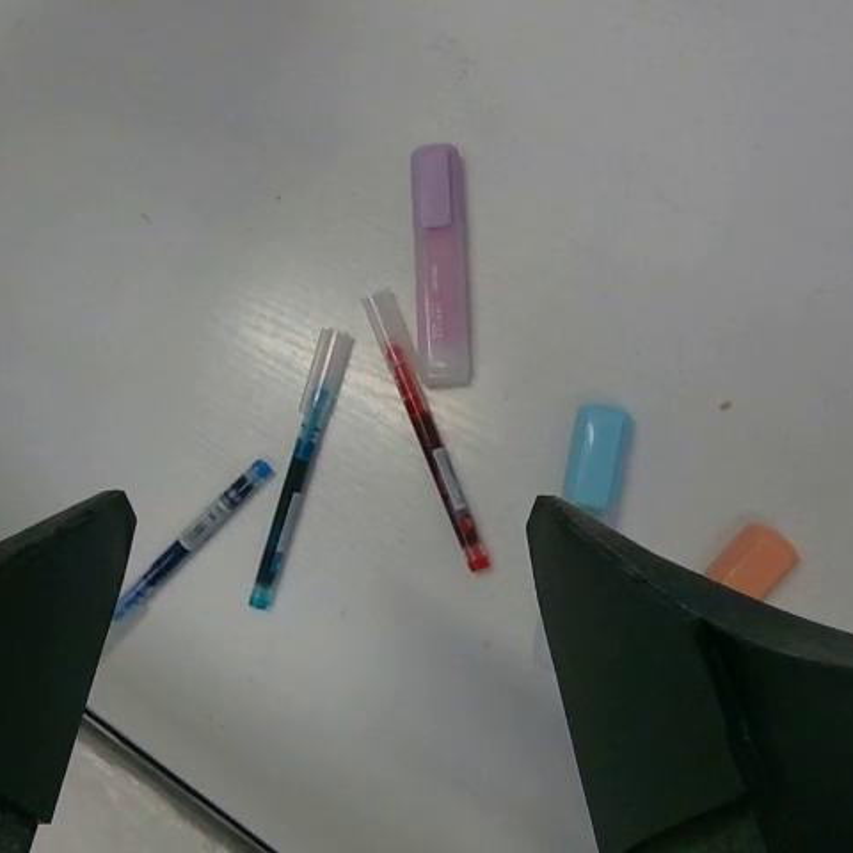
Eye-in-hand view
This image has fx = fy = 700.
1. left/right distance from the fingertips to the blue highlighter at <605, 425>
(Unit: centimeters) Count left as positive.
-11.4
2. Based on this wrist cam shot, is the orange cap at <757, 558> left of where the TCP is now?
no
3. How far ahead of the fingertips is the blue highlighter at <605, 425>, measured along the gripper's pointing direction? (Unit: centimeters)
11.3
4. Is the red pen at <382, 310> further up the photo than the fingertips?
yes
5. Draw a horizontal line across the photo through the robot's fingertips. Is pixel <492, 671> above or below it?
below
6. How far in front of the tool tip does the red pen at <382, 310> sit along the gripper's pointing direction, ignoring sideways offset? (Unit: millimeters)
181
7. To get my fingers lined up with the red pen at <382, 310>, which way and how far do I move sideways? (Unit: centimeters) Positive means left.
-1.9
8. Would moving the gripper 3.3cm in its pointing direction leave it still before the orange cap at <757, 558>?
yes
